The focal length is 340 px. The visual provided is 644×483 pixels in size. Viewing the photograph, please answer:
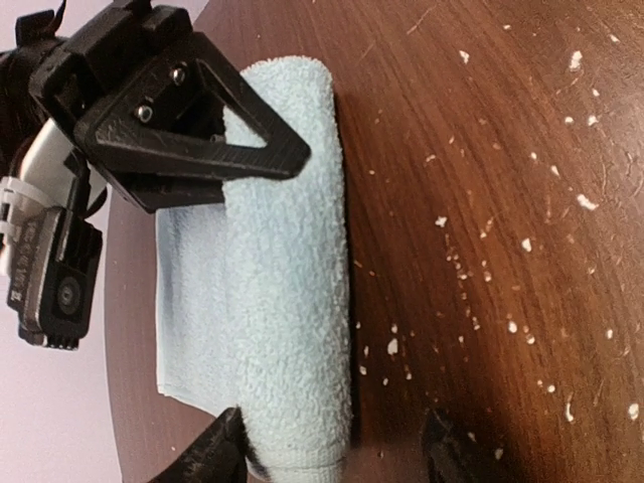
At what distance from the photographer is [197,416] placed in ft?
0.646

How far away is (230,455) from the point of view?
0.079 meters

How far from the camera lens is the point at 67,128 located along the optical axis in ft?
0.330

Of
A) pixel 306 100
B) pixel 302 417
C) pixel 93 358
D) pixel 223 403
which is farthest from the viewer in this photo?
pixel 93 358

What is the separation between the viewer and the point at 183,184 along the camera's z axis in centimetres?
13.0

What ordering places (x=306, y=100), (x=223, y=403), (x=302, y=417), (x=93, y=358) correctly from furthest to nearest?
(x=93, y=358), (x=223, y=403), (x=306, y=100), (x=302, y=417)

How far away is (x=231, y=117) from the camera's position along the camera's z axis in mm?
125

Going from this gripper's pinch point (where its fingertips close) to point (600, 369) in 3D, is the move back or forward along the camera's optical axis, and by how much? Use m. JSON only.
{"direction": "back", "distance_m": 0.028}

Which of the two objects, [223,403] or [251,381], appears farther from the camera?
[223,403]

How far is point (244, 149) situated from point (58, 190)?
85 millimetres

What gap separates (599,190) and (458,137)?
0.049 metres

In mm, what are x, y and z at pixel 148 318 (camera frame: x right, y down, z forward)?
(-171, 62, 284)

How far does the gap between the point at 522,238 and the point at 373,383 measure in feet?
0.227

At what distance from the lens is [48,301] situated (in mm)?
93

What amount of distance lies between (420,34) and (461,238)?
8.9 centimetres

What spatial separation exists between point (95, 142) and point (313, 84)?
3.47 inches

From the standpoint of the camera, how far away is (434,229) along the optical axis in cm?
10.5

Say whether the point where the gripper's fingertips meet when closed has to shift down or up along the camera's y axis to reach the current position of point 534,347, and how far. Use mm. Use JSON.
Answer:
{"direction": "up", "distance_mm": 27}

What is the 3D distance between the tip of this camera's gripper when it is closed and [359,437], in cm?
2.7

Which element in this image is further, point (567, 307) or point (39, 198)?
point (39, 198)

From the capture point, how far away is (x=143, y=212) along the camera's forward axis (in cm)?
34.3

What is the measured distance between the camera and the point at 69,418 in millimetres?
361

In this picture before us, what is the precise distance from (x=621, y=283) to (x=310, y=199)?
0.325 feet

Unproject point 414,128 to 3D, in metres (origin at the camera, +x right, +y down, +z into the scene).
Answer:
(0.030, -0.045, 0.115)

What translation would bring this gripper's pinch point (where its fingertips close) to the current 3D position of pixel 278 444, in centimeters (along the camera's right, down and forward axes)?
(-1.7, 0.7, 0.0)

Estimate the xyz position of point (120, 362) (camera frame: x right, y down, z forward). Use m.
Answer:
(-0.269, 0.141, 0.360)
